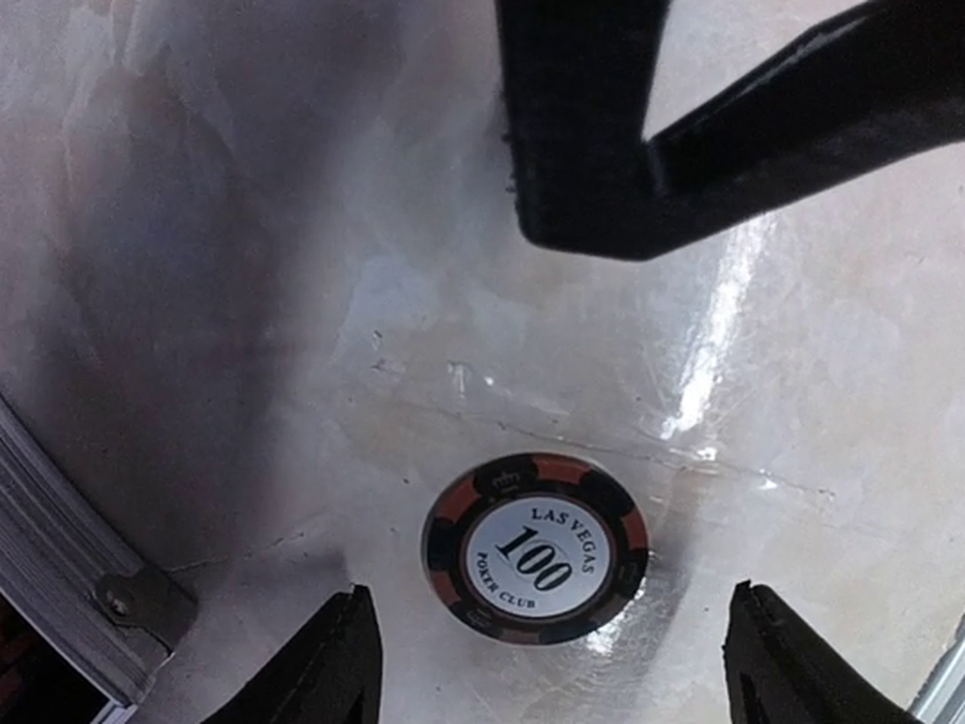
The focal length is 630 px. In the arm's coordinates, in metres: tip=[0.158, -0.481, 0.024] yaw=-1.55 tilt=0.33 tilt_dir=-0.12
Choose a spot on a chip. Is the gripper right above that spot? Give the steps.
Chip: at (535, 542)
Spot straight below the gripper: (546, 575)
Gap right in the image ≈ -0.002 m
Gap up in the image ≈ 0.008 m
Image right, in the arm's axes = (cos(yaw), sin(yaw)) = (cos(-1.55), sin(-1.55)) = (0.021, -1.000)
Image up, in the arm's axes = (-sin(yaw), cos(yaw)) = (1.000, 0.021)
Move = gap right × image right + gap up × image up = -0.002 × (0.021, -1.000) + 0.008 × (1.000, 0.021) = (0.008, 0.002) m
Target = tip + move = (0.158, -0.481) + (0.008, 0.002) = (0.166, -0.479) m
Length of the move = √(0.008² + 0.002²) = 0.008 m
Lined up (within 0.02 m)? 0.008 < 0.02, so yes
